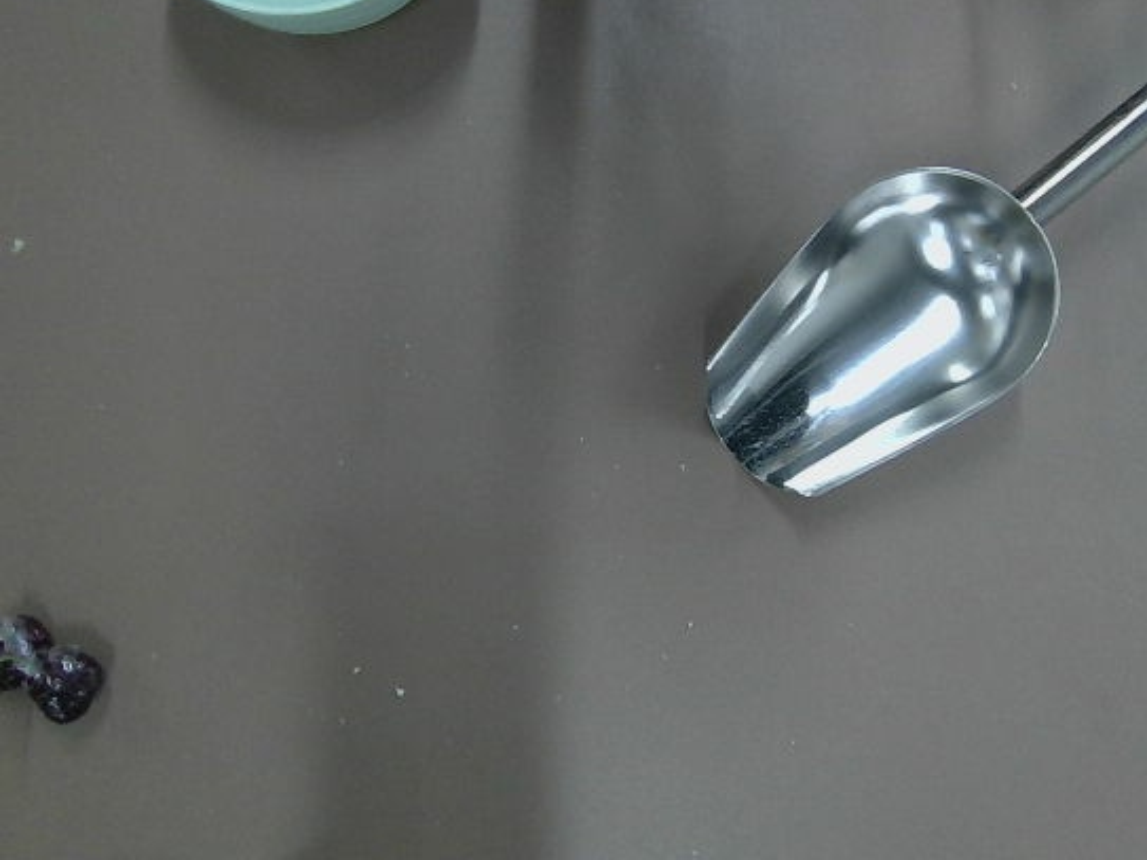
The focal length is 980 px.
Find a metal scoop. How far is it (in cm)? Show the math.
Position in the image: (909, 315)
Opposite edges: (892, 178), (1049, 335)
Apparent span = √((1049 − 892)² + (335 − 178)²) = 222 px
Actual span ≈ 8.7 cm
Distance from the camera = focal length × actual span / apparent span = 980 × 8.7 / 222 = 38.4 cm
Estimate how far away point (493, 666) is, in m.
0.390
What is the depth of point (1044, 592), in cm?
40.1
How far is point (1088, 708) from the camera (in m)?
0.394
